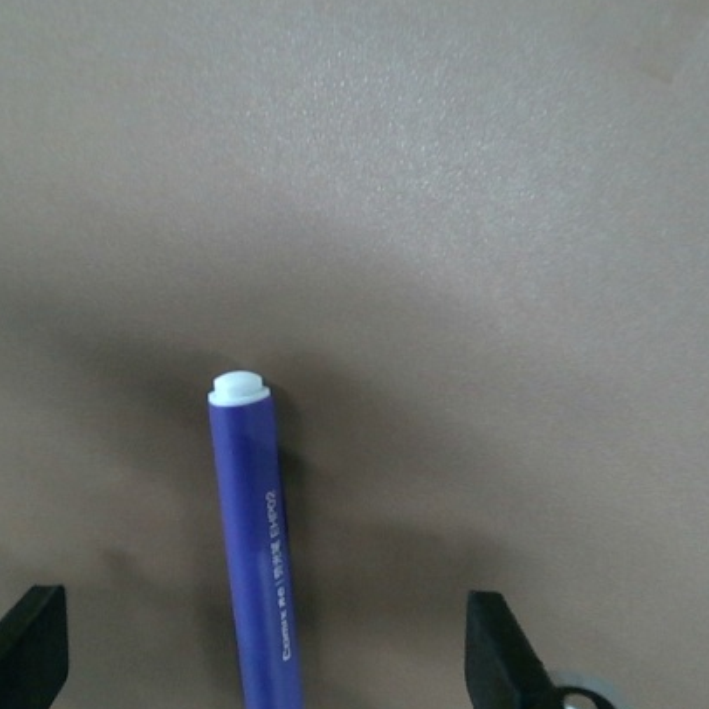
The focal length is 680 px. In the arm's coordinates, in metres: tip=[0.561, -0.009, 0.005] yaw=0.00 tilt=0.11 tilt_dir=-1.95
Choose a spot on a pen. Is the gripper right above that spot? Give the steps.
Pen: at (241, 404)
Going straight down, the gripper lands at: (269, 598)
Offset right in the image ≈ -0.005 m
Offset up in the image ≈ 0.050 m
Image right, in the arm's axes = (cos(yaw), sin(yaw)) = (cos(0.00), sin(0.00)) = (1.000, 0.000)
Image up, in the arm's axes = (-sin(yaw), cos(yaw)) = (0.000, 1.000)
Move = offset right × image right + offset up × image up = -0.005 × (1.000, 0.000) + 0.050 × (0.000, 1.000) = (-0.005, 0.050) m
Goal = tip + move = (0.561, -0.009) + (-0.005, 0.050) = (0.556, 0.041) m
Length of the move = √((-0.005)² + 0.050²) = 0.050 m
Lined up (within 0.02 m)? 0.050 ≥ 0.02, so no
